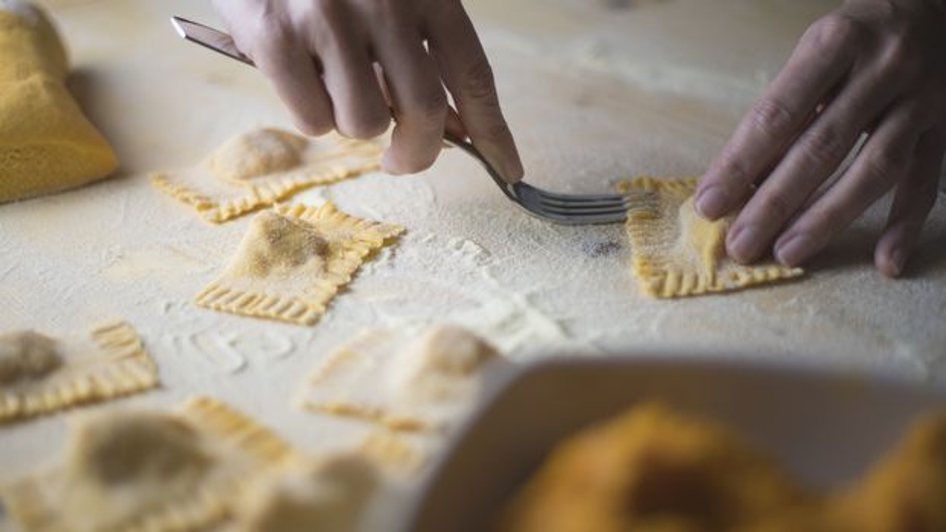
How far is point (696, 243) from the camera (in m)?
0.51
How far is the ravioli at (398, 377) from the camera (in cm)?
43.6
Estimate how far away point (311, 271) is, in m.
0.50
